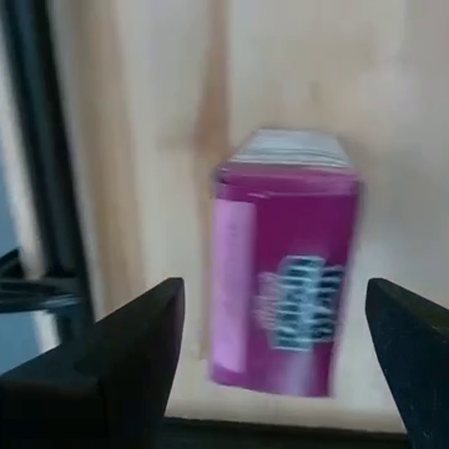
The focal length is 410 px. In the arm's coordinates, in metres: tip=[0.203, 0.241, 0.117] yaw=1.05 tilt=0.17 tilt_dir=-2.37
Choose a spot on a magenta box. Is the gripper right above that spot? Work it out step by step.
Magenta box: at (287, 287)
Spot straight below the gripper: (282, 293)
Gap right in the image ≈ 0.001 m
Gap up in the image ≈ 0.002 m
Image right, in the arm's axes = (cos(yaw), sin(yaw)) = (cos(1.05), sin(1.05)) = (0.498, 0.867)
Image up, in the arm's axes = (-sin(yaw), cos(yaw)) = (-0.867, 0.498)
Move = gap right · image right + gap up · image up = 0.001 · (0.498, 0.867) + 0.002 · (-0.867, 0.498) = (-0.001, 0.002) m
Goal = tip + move = (0.203, 0.241) + (-0.001, 0.002) = (0.202, 0.243) m
Length of the move = √((-0.001)² + 0.002²) = 0.002 m
Lined up (within 0.02 m)? 0.002 < 0.02, so yes
